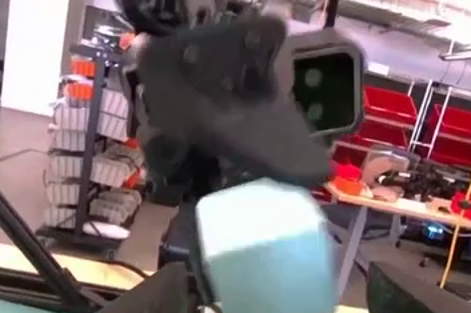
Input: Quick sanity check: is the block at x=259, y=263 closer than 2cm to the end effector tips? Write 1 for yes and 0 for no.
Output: 1
